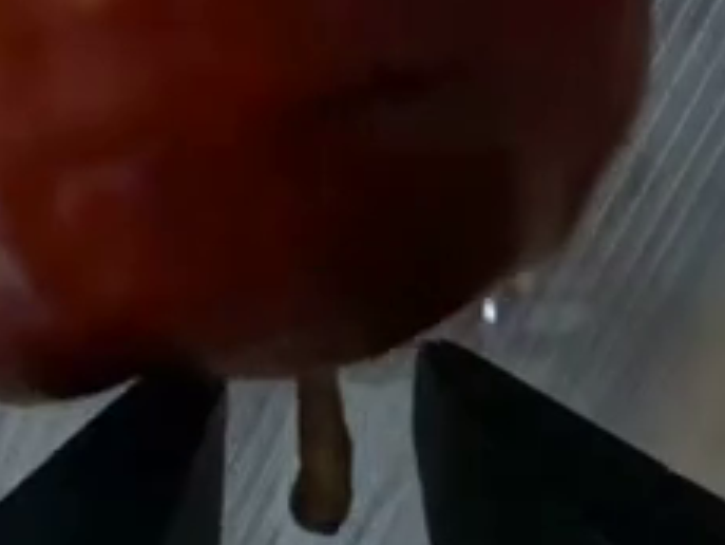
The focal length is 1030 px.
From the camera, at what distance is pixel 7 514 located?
0.219 feet

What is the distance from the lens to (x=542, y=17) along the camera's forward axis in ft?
0.309

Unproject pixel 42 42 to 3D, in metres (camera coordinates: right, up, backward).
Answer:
(-0.026, 0.018, -0.079)

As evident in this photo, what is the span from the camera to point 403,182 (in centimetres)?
9.2

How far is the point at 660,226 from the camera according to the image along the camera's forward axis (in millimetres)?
131

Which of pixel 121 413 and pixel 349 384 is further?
pixel 349 384

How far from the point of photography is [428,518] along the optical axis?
104mm

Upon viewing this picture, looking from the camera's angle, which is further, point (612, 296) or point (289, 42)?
point (612, 296)

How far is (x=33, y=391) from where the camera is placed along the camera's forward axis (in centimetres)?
9.5

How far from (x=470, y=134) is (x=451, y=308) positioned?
1.9 centimetres

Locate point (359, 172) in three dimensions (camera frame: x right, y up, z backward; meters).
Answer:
(-0.001, 0.009, -0.089)

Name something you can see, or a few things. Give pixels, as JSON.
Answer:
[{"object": "stem", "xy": [315, 454]}]

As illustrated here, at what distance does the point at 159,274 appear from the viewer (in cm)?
8.8

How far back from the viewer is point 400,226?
0.093 m

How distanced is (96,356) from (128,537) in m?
0.030

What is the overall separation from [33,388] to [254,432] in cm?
4.1
